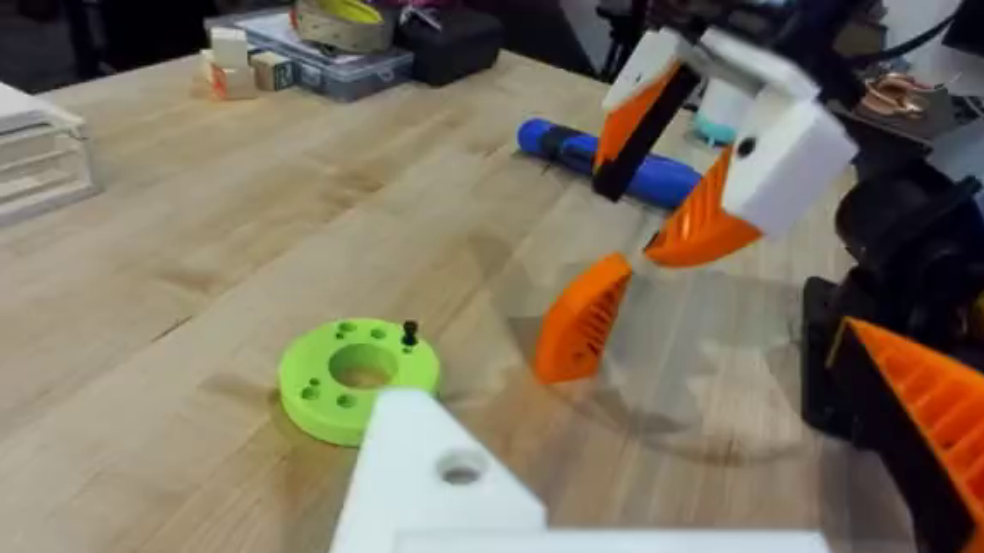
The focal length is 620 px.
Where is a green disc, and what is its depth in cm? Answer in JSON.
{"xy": [349, 359], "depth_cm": 36.6}
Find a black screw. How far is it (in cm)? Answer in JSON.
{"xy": [409, 323], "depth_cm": 37.2}
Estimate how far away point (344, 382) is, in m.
0.362
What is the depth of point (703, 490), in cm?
35.9
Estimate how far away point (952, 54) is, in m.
2.015
